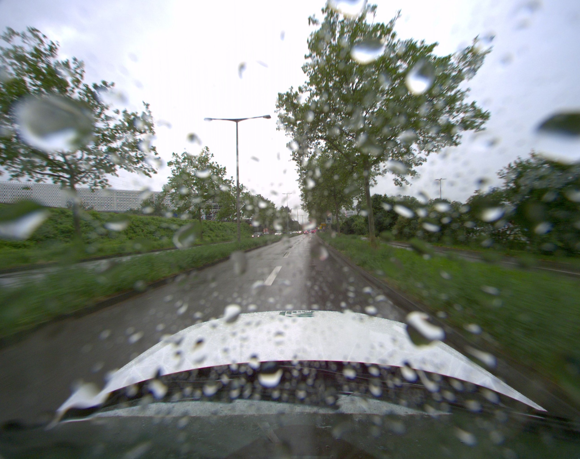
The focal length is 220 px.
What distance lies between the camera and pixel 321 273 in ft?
24.5

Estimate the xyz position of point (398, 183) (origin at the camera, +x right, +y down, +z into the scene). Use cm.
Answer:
(636, -269, 1319)

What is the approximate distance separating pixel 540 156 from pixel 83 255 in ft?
79.9

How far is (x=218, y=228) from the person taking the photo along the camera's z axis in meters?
66.6

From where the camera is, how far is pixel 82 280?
4.70 metres

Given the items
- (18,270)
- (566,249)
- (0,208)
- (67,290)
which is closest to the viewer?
(67,290)

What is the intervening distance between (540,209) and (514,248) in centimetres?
293

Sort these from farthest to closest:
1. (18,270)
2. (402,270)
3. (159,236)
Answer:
1. (159,236)
2. (18,270)
3. (402,270)

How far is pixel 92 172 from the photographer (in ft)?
48.2

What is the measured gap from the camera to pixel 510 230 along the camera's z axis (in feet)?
41.5

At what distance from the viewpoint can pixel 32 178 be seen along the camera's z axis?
13.7m

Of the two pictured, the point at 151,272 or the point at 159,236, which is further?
the point at 159,236

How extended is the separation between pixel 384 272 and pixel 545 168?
358 inches

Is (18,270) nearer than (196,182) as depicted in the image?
Yes

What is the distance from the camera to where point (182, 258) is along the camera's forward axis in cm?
766

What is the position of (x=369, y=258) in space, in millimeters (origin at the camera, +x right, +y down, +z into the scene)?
(2703, 1057, 7718)

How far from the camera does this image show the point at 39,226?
24572mm

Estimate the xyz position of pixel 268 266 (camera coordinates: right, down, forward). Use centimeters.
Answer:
(-104, 155, 894)

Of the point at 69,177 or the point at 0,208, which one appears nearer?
the point at 69,177

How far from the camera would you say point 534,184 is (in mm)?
8918

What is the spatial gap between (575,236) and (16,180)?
30502mm

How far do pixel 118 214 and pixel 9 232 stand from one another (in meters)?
17.2

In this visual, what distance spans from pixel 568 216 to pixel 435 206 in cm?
955
